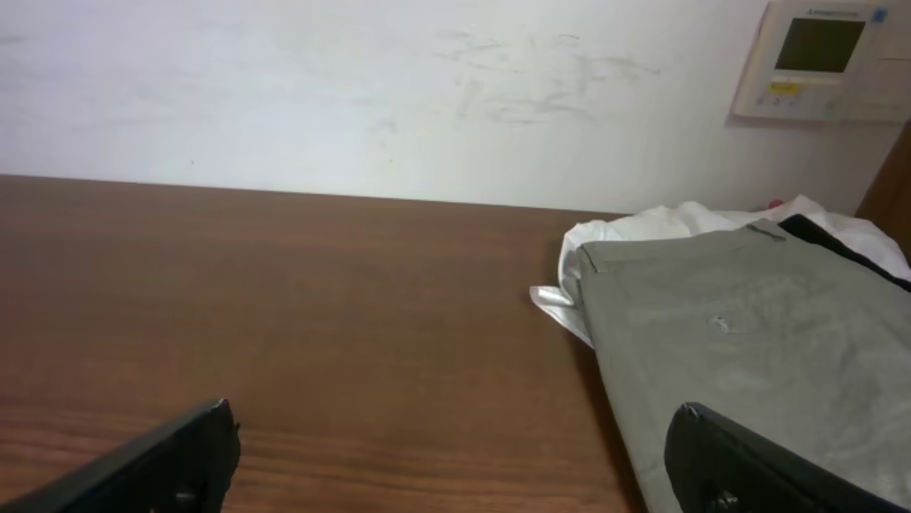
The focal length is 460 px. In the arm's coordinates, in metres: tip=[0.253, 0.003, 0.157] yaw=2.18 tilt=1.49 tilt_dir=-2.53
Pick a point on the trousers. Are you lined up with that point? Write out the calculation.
Trousers: pixel (753, 355)
Going straight down, the gripper lands: below the image
Error right in the image ≈ 0.240 m
Error up in the image ≈ 0.208 m
Image right, in the arm's axes = (cos(yaw), sin(yaw)) = (cos(2.18), sin(2.18)) = (-0.572, 0.820)
Image up, in the arm's axes = (-sin(yaw), cos(yaw)) = (-0.820, -0.572)
Move = error right · image right + error up · image up = 0.240 · (-0.572, 0.820) + 0.208 · (-0.820, -0.572) = (-0.308, 0.078) m
New position = tip + move = (0.253, 0.003) + (-0.308, 0.078) = (-0.055, 0.081) m
Distance to move = √((-0.308)² + 0.078²) = 0.318 m
Lined up (within 0.02 m)? 0.318 ≥ 0.02, so no
